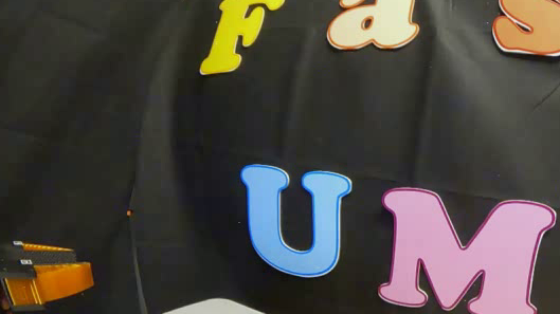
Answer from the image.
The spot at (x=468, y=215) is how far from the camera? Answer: 56.7 cm.
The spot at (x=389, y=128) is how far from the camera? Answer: 69.9 cm.
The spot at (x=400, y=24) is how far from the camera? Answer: 71.9 cm.
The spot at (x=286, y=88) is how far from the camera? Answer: 87.3 cm.
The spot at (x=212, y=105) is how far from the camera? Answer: 103.9 cm.
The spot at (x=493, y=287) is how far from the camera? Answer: 52.3 cm.
